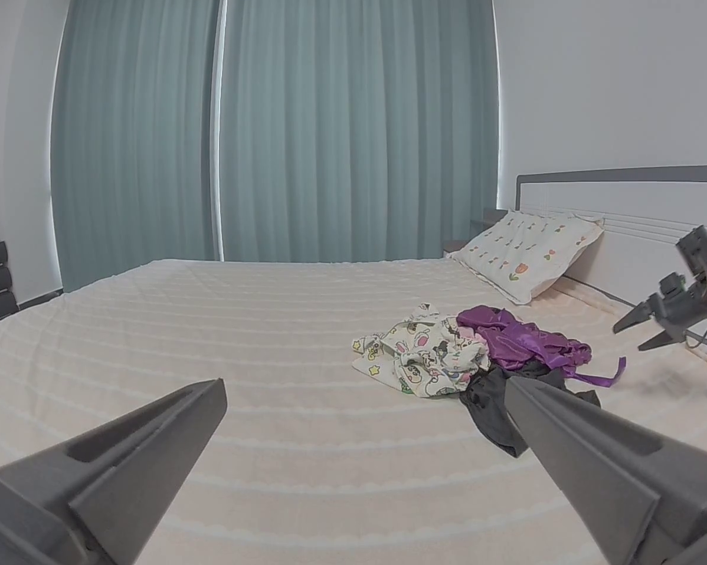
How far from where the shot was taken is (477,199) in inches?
72.35

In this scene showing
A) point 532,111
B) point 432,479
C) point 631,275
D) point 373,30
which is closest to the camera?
point 432,479

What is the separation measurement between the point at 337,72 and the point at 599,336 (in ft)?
6.03

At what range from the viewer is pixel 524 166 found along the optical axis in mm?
1414

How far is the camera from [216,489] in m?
0.35

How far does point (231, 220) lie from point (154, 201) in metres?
0.59

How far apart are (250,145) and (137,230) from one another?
1.03m

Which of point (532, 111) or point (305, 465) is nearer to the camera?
point (305, 465)

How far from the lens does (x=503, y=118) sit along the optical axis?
1.57 m

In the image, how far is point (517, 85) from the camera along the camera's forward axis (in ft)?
4.42

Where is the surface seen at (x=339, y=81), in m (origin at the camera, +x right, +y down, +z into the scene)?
(-0.095, -1.198, 1.588)

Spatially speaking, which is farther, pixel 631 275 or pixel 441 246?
pixel 441 246

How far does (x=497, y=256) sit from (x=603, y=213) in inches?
18.05

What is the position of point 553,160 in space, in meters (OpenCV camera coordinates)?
(0.907, -0.528, 1.149)

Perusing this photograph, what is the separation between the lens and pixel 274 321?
87.8cm

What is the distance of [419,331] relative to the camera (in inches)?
27.11

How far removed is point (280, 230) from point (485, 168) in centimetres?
136.6

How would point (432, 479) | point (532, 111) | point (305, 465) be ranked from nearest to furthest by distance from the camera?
point (432, 479) < point (305, 465) < point (532, 111)

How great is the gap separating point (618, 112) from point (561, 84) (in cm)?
39.1

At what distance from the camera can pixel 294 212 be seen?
1833mm

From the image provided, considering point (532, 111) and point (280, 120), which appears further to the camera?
point (280, 120)

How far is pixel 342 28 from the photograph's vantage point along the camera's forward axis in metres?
1.48

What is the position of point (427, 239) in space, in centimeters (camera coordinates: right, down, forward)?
(46.8, -26.8, 189.0)
